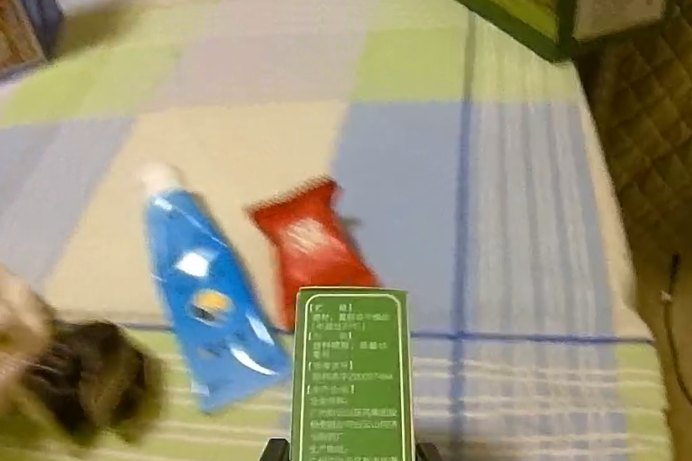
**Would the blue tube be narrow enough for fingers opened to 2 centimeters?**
no

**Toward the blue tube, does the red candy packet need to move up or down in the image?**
down

